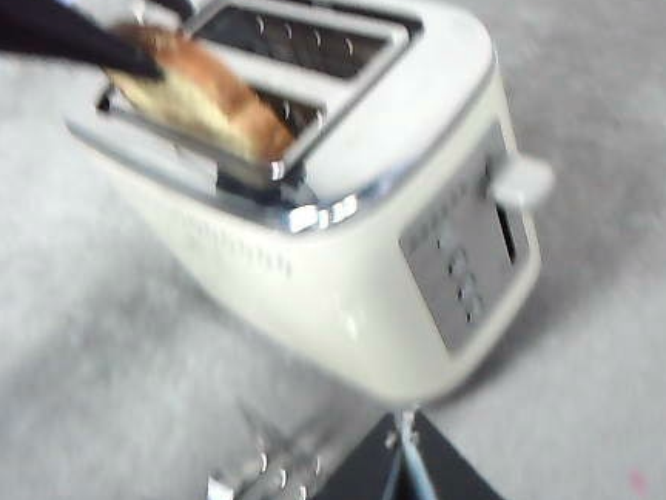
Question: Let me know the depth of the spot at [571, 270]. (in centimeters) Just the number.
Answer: 43.9

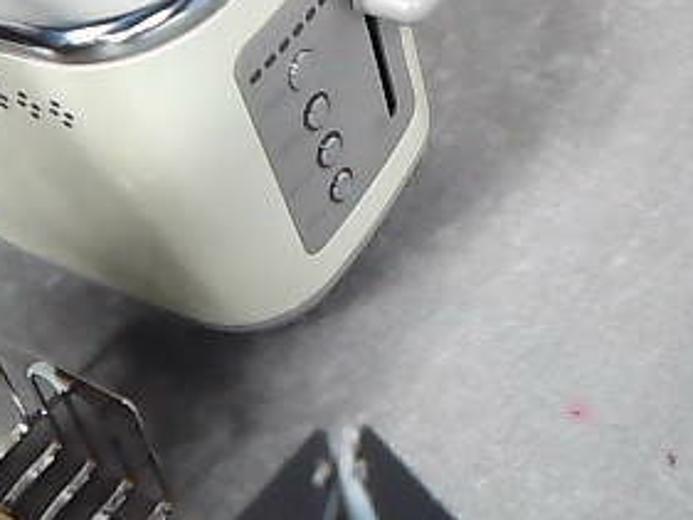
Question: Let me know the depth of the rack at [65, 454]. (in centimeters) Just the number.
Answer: 43.6

